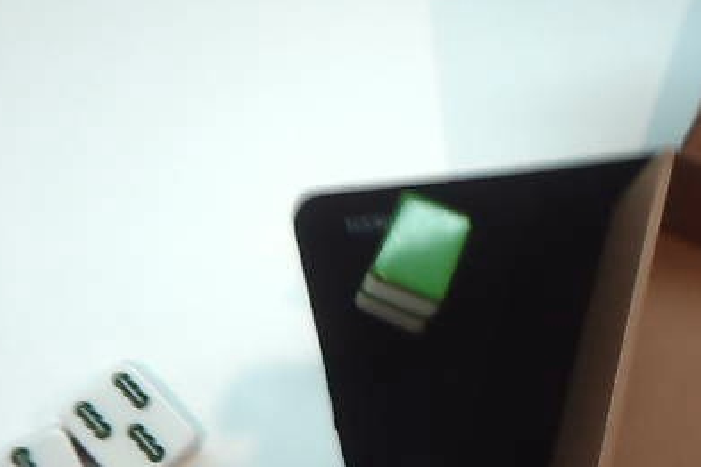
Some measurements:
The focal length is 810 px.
Let's figure out how wide the green tile seen at x=427, y=236 is. Measure in centimetres. Roughly is fine.
3 centimetres.

depth of the green tile seen at x=427, y=236
Measure in centimetres. Roughly is fine.
34 centimetres.

